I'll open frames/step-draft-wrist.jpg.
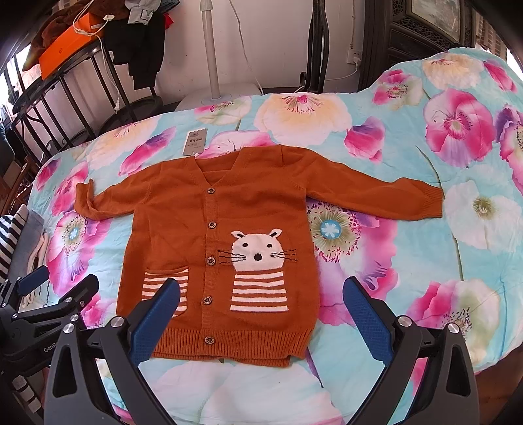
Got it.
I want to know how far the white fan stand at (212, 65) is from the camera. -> 52.0 cm or so.
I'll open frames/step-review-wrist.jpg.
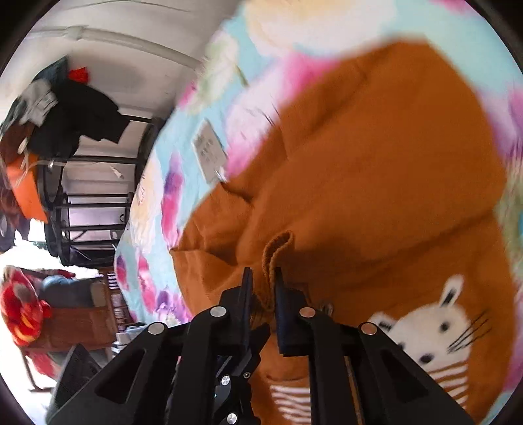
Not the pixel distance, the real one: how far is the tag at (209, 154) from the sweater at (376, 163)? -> Somewhere around 19.8 cm.
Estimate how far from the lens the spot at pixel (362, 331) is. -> I'd estimate 6.4 cm.
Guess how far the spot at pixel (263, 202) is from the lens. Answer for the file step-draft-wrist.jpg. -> Estimated at 31.2 cm.
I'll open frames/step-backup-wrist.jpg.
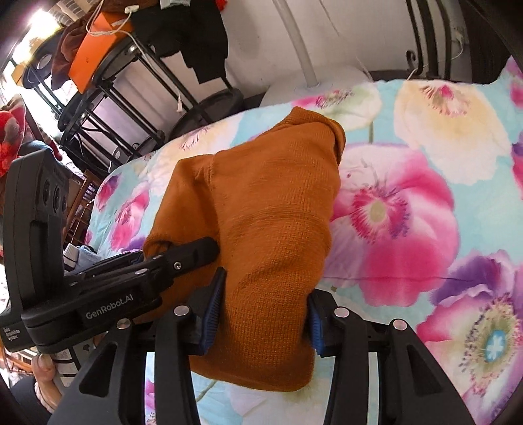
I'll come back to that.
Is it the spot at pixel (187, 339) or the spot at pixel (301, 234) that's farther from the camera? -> The farther one is the spot at pixel (301, 234).
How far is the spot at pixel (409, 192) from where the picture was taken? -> The spot at pixel (409, 192) sits about 18.1 cm away.
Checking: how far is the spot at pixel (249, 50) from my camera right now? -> Estimated at 52.9 cm.
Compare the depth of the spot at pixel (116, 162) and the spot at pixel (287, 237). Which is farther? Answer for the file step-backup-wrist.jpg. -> The spot at pixel (116, 162) lies farther out.
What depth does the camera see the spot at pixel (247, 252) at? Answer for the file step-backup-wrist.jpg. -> It's 10.2 cm away.
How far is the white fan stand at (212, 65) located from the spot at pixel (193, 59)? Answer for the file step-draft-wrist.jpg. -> About 23.5 cm apart.
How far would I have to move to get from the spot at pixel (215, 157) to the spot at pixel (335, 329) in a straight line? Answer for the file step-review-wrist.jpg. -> 22.2 cm
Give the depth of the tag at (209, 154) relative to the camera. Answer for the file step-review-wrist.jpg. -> 23.9 cm from the camera.
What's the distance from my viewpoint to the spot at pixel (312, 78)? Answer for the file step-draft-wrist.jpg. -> About 57.2 cm from the camera.
